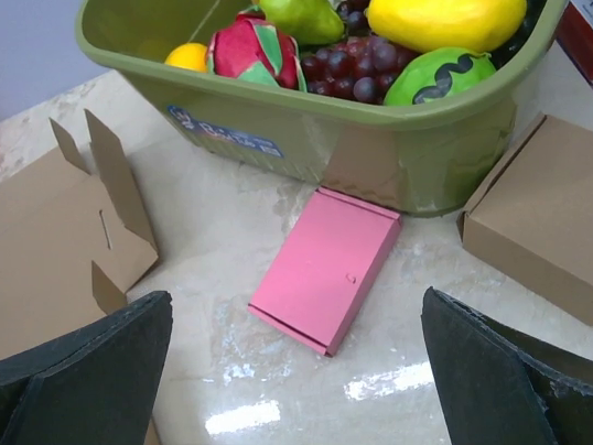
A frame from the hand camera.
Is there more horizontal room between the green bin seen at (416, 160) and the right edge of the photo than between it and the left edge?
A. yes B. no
B
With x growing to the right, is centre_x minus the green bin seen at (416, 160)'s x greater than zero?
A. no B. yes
A
